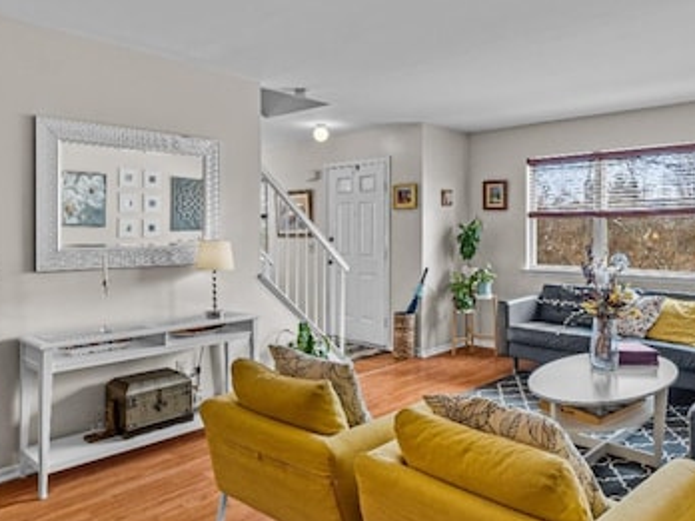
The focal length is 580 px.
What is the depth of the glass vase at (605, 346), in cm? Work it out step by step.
Edge pixels: (603, 314), (603, 372)
Real span ≈ 34.1 cm
Span in pixels = 372 - 314 = 58 px
Depth = focal length × real span / span in pixels = 580 × 34.1 / 58 = 341.0 cm
